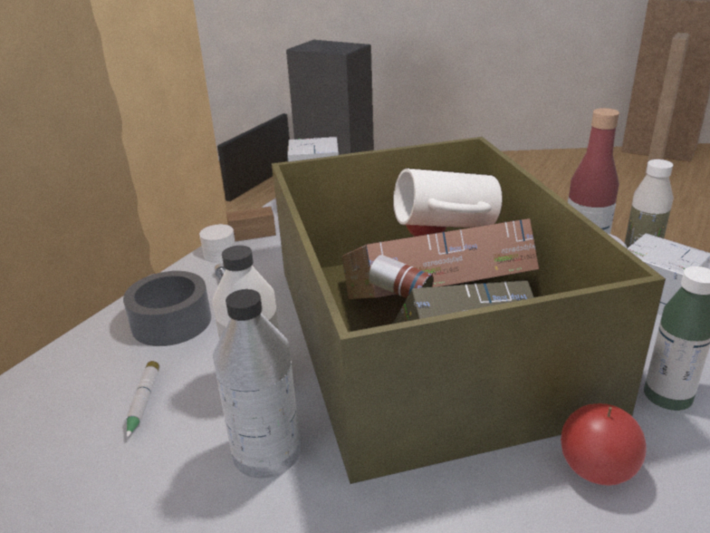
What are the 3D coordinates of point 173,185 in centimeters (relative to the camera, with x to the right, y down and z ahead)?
(-35.2, -15.7, 125.0)

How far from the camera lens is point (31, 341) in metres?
1.05

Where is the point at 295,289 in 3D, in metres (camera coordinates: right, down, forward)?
(-0.075, 0.029, 0.814)

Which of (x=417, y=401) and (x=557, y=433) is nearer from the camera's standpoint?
(x=417, y=401)

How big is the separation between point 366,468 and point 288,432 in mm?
80

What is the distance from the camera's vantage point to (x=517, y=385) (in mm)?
598

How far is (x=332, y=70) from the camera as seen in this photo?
2.46 metres

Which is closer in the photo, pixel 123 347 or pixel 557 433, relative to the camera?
pixel 557 433

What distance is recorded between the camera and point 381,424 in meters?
0.58

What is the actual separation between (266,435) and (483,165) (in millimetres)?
506

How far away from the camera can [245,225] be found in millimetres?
1021

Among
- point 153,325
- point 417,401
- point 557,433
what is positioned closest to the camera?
point 417,401

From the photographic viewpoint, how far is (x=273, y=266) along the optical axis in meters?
0.96

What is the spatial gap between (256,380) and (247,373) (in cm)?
1.1

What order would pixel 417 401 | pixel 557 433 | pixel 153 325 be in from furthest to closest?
pixel 153 325 → pixel 557 433 → pixel 417 401

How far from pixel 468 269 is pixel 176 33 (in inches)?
29.91

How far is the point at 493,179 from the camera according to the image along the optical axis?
0.78m

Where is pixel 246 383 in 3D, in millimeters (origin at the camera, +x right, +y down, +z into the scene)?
(-94, 101, 557)

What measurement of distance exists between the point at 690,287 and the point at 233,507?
47.5 centimetres

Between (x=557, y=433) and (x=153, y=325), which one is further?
(x=153, y=325)

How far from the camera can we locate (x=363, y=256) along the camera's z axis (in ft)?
2.40

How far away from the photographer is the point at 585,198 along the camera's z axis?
82.7cm

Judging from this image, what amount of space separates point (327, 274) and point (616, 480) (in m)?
0.48
